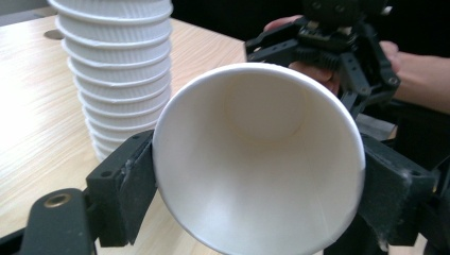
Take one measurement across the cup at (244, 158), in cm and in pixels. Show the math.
True span ~ 7.1 cm
Endpoints: (154, 158), (363, 158)
Apparent span = 363 - 154 = 209 px
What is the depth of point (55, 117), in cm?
27.5
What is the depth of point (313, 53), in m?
0.203
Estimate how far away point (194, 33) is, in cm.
54.7
